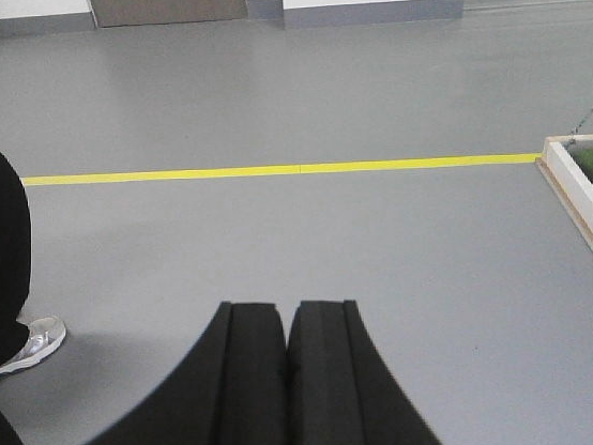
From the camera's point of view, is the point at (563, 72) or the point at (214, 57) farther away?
The point at (214, 57).
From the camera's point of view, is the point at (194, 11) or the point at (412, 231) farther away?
The point at (194, 11).
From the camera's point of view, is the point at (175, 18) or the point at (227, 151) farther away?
The point at (175, 18).
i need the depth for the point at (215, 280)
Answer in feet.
4.5 feet.
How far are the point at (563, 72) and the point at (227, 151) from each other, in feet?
4.6 feet.
